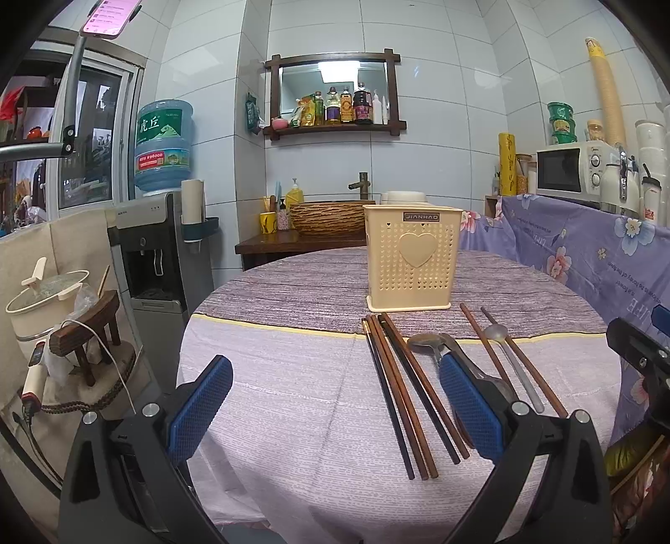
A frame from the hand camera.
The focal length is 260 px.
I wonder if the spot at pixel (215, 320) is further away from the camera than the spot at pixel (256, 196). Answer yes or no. no
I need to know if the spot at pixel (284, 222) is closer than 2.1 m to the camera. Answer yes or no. yes
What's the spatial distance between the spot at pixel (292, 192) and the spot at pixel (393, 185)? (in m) Estimated: 0.55 m.
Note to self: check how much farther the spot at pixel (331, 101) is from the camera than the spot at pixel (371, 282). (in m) Just about 0.75 m.
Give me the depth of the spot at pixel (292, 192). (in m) It's 1.29 m away.
